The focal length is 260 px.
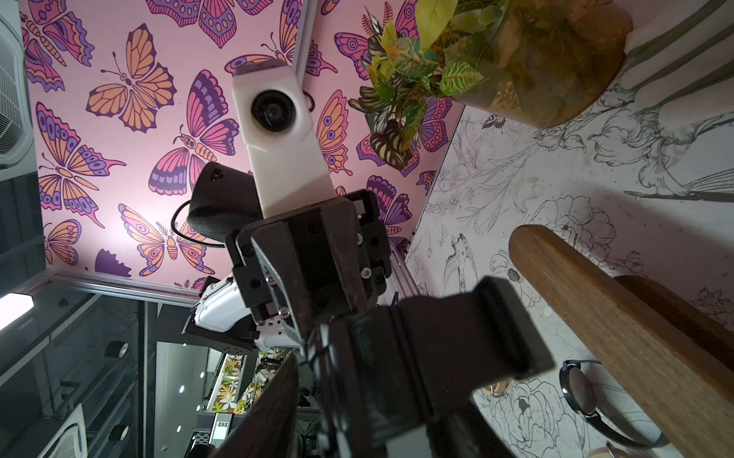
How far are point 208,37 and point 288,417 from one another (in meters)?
0.716

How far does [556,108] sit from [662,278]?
0.703ft

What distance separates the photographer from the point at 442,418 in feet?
0.219

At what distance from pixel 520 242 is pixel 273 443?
11.27 inches

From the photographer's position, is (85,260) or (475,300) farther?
(85,260)

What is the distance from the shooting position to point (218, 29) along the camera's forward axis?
556mm

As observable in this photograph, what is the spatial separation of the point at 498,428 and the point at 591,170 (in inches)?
13.07

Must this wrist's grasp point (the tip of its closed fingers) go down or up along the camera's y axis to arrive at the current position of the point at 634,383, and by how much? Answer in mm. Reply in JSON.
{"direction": "down", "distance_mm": 49}

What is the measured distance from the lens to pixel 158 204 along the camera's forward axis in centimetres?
68.1

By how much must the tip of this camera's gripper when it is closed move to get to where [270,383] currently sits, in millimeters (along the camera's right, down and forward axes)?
(-28, -5, -15)

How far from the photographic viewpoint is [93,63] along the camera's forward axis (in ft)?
1.814

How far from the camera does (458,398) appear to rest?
0.062m

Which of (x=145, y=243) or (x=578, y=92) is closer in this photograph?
(x=578, y=92)

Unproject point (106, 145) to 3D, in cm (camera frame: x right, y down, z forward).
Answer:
(-60.6, -17.6, 61.5)

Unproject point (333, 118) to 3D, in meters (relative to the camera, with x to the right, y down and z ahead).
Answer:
(-0.067, -0.248, 0.650)

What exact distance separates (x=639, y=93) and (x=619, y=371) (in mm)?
255

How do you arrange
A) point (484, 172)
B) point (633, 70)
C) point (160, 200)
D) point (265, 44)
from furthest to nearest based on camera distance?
1. point (160, 200)
2. point (265, 44)
3. point (484, 172)
4. point (633, 70)

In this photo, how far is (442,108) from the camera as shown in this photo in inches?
26.62

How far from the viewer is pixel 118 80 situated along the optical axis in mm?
570

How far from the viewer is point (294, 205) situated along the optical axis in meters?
0.163

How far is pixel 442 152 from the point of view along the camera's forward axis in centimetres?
72.3

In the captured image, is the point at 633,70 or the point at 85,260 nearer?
the point at 633,70

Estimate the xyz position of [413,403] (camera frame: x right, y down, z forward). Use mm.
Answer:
(12, 39, 61)

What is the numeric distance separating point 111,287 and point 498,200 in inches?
39.20

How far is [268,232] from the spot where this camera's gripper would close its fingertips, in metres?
0.081

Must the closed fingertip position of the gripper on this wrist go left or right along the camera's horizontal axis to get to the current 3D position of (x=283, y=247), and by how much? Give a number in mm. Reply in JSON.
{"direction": "left", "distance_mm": 40}

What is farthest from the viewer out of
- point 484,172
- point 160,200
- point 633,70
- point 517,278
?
point 160,200
